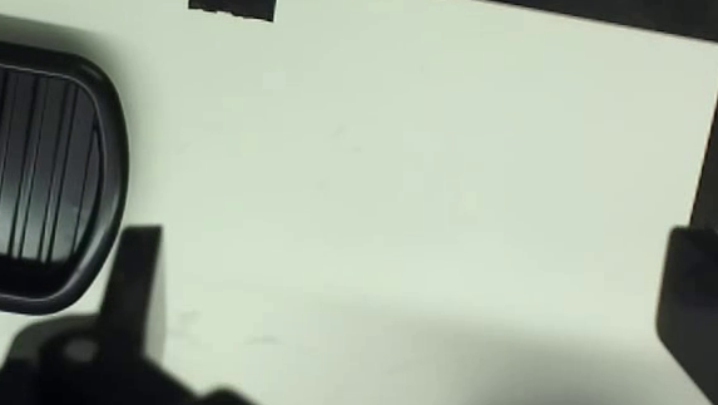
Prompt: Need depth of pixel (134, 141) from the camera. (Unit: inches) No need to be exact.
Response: 21

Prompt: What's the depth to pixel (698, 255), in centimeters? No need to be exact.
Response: 16

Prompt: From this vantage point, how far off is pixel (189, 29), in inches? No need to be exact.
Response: 20

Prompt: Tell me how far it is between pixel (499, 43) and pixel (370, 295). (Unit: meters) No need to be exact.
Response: 0.17

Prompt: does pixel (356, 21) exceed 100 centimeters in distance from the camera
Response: no

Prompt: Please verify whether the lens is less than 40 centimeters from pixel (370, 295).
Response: no

